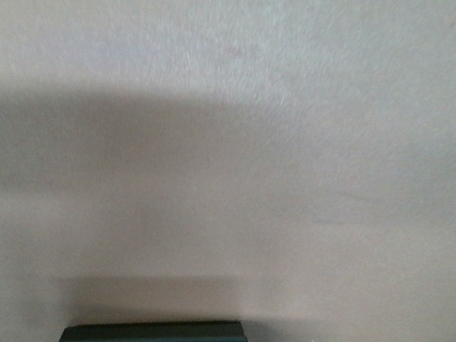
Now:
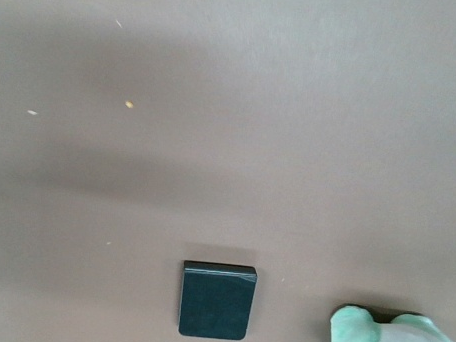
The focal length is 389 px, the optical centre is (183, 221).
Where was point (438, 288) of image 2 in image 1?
out of view
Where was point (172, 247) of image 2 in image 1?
[12, 297]
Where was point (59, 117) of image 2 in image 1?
out of view
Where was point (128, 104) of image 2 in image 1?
out of view
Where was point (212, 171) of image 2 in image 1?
[69, 68]
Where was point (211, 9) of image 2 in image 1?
out of view
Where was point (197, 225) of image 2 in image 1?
[62, 230]
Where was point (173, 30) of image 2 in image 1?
out of view
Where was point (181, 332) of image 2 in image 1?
out of view
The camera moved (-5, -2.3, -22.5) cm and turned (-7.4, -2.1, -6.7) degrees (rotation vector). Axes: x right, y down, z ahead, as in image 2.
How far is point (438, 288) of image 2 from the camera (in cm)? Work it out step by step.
Match in image 1: out of view, so can't triangulate
Estimated depth ~ 38.0 cm
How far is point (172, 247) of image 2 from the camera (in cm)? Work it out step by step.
Match in image 1: (12, 297)
Lens distortion: small
Without the rotation = (12, 297) rotated by (7.4, 2.1, 6.7) degrees = (26, 226)
Parallax in x = 26 - 172 = -146 px
Pixels from centre = 26 - 183 = -157 px
Depth = (focal length * move right - pixels from centre * move ahead) / parallax = (389 * (-5) - (-157) * (-22.5)) / (-146) = (-1945 - 3532.5) / (-146) = -5477.5 / (-146) = 37.5 cm
